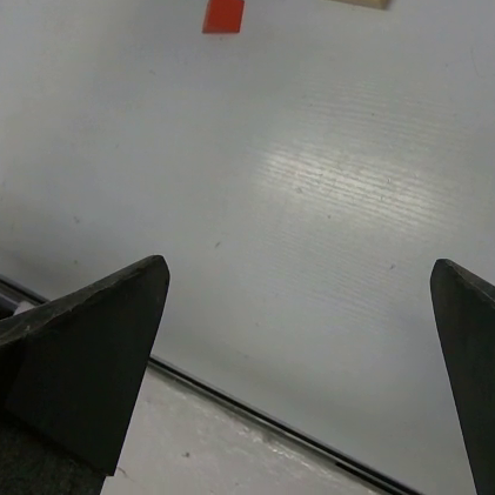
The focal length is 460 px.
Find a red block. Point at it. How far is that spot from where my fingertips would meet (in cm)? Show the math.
Where the fingertips would meet: at (296, 268), depth ~ 14.9 cm
Red block: at (223, 12), depth ~ 39.1 cm
Ahead = object depth - fingertip depth = 39.1 - 14.9 = 24.2 cm
Right of the fingertips ~ -7.2 cm
Down from the fingertips ~ -18.7 cm
Total distance = sqrt(ahead**2 + right**2 + down**2) = sqrt(24.2**2 + (-7.2)**2 + (-18.7)**2) = 31.4 cm
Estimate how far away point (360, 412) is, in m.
0.320
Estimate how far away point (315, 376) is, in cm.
33.4
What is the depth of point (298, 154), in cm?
35.9
